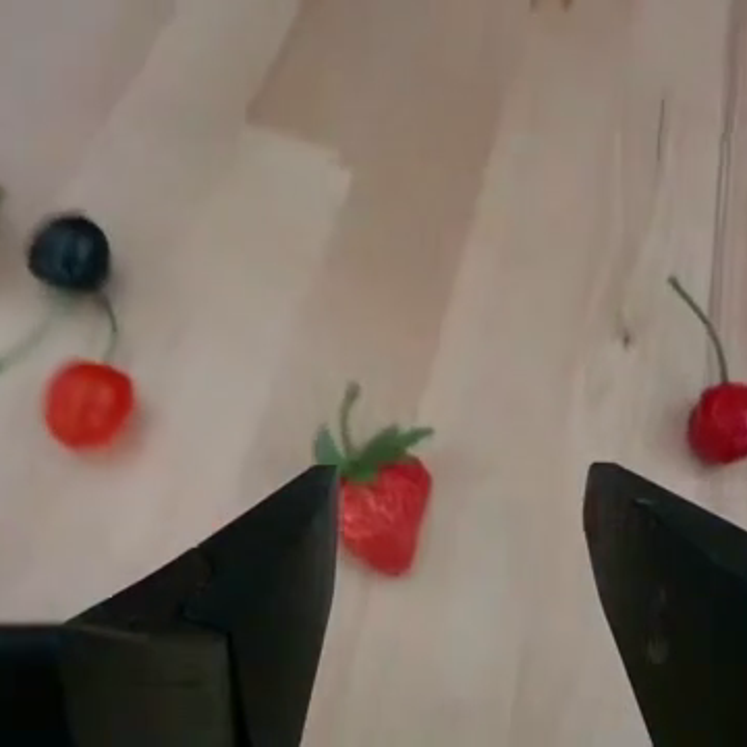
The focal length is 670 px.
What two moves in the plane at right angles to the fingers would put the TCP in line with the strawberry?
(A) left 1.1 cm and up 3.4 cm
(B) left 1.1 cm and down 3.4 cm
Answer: (B)
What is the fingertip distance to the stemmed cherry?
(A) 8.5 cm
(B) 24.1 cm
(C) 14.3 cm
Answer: (C)
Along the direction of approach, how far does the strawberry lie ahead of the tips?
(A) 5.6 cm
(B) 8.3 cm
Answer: (A)
